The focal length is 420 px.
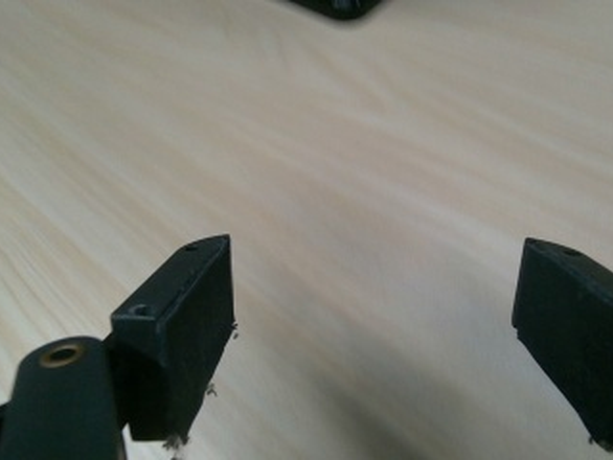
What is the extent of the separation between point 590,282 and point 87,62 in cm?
26.3

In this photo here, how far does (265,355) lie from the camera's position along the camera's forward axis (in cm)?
14.2

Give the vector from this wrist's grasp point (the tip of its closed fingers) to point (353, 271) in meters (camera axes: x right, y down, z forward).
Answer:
(0.002, 0.009, 0.042)

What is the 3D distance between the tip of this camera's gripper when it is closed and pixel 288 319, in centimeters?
4.9

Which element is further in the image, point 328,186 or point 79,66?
point 79,66

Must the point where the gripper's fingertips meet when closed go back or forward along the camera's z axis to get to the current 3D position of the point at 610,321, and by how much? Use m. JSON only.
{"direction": "back", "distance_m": 0.044}

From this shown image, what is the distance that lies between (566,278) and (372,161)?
0.359 feet

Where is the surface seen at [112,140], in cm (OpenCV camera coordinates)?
(-9.2, -4.3, 20.4)

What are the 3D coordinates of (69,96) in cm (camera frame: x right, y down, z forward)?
(-12.4, -7.0, 22.5)

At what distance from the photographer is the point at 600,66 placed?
0.190 metres

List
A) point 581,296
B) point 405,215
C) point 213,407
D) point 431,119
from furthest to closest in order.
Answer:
1. point 431,119
2. point 405,215
3. point 213,407
4. point 581,296

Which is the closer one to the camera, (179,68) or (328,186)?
(328,186)

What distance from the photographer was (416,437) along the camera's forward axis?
0.124m

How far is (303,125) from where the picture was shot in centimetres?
19.4

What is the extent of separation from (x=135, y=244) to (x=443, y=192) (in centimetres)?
12.6

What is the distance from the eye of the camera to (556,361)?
8.2cm

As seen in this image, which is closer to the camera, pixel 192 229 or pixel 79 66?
pixel 192 229

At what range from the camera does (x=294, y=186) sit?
177 millimetres

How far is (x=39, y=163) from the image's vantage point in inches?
7.99

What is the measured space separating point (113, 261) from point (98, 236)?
16 millimetres

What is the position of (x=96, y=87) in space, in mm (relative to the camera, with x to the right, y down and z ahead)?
(-111, -76, 227)

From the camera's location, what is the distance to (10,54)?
0.830 ft

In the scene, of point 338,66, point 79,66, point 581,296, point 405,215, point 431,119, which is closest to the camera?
point 581,296

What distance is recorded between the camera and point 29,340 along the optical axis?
0.156 m

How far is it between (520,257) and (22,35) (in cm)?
30.4

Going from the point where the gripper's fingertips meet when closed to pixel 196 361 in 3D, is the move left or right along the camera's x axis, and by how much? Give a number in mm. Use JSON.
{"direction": "left", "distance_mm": 36}

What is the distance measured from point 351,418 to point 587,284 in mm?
83
